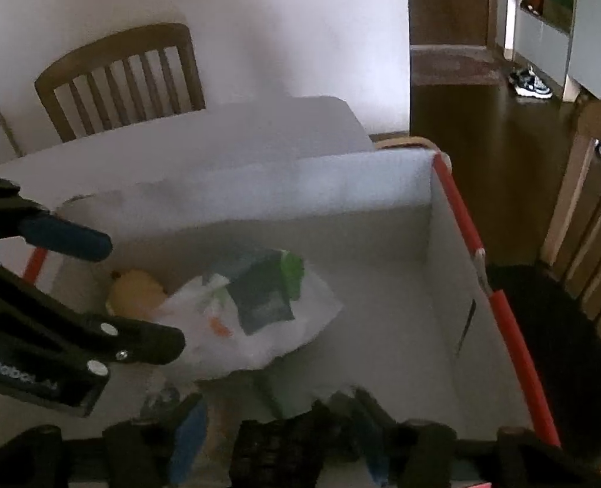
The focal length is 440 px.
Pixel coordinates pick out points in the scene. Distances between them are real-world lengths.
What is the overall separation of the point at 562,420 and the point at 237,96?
3.840 ft

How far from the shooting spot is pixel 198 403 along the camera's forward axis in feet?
0.392

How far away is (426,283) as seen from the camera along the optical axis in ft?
1.087

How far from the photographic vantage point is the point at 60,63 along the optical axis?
0.994 metres

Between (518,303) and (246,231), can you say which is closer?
(246,231)

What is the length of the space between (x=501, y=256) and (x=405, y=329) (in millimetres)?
1237

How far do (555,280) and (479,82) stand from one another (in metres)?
2.015

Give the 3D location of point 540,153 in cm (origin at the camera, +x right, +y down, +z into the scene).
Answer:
(111.2, -45.2, 179.6)

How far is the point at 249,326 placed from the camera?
0.787ft

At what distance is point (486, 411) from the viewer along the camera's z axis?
0.685ft

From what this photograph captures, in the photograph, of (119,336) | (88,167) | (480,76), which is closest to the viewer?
(119,336)

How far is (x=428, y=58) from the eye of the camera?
2.565 metres

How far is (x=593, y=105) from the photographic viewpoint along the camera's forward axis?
531 millimetres

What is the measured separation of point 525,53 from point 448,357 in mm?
2857

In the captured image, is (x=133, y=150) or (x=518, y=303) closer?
(x=133, y=150)

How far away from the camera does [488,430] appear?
8.03 inches

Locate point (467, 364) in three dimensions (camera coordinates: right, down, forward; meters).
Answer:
(0.101, 0.070, 0.243)

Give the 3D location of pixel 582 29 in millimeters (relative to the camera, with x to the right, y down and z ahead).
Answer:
(1462, -1174, 1734)

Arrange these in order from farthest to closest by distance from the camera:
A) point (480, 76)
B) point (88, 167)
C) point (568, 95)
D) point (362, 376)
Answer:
point (480, 76), point (568, 95), point (88, 167), point (362, 376)

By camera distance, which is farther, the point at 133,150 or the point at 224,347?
the point at 133,150

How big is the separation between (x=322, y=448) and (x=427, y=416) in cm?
8.4

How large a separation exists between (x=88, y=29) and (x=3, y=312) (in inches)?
49.12

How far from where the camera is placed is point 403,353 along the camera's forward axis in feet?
0.960
